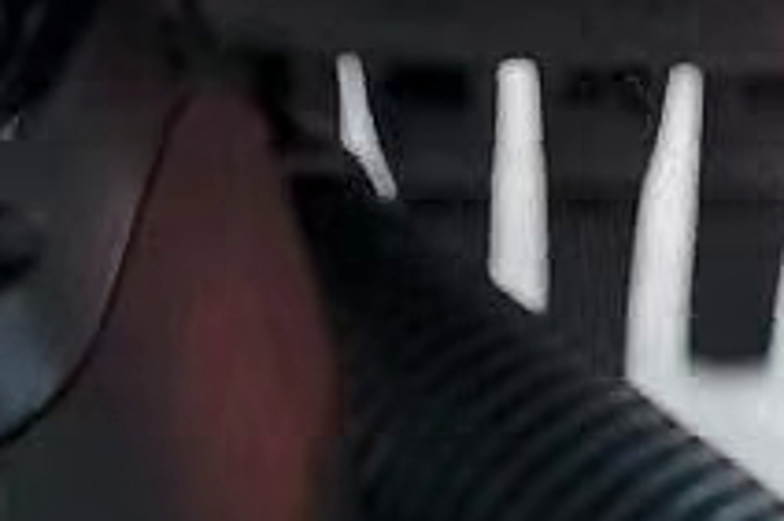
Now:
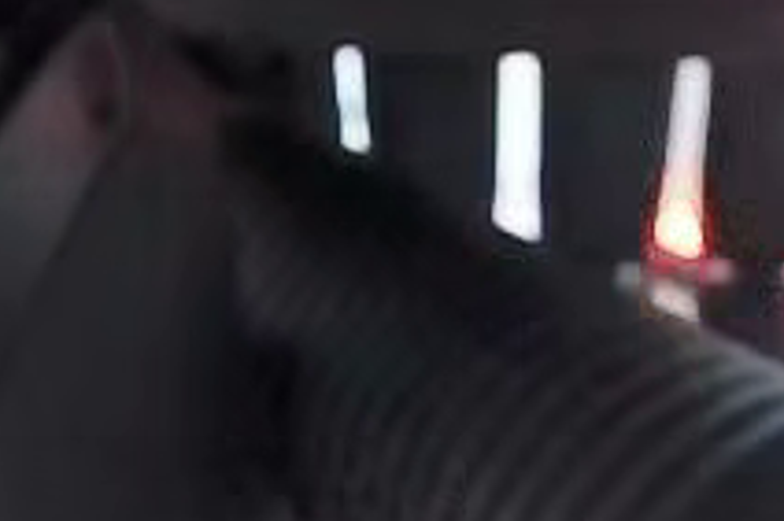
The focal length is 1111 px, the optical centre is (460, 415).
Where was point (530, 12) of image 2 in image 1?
on the gripper
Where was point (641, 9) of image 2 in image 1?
on the gripper
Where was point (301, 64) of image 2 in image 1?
on the gripper
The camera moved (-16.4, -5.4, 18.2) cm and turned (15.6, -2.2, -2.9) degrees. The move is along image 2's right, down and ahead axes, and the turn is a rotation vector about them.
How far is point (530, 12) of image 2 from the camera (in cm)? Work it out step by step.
In image 1: it moves with the camera, so can't triangulate
Depth ≈ 7.1 cm
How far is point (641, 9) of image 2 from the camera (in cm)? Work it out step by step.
In image 1: it moves with the camera, so can't triangulate
Depth ≈ 7.1 cm
